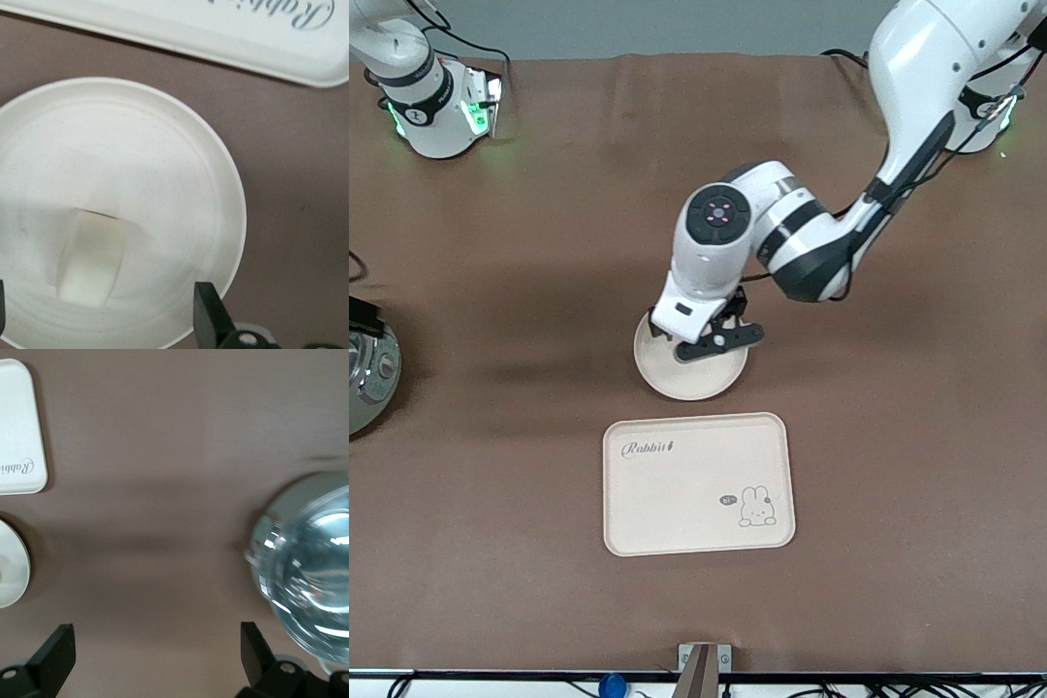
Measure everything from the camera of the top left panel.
If we only count the gripper's forward direction, how far is the bun at column 89, row 258 from the fingertips? Round it.
Answer:
0.06 m along the approach axis.
If we only count the gripper's forward direction, how far is the plate at column 93, row 135 from the fingertips? Round it.
Answer:
0.09 m along the approach axis.
I need to point straight at the plate at column 93, row 135. How much left/right, how much up/down? Round it.
Answer:
Move 0.01 m left and 0.08 m up to align with the plate at column 93, row 135.
Give the horizontal offset in the image from the fingertips to the bun at column 89, row 258. Round it.
Answer:
Approximately 0.01 m left.
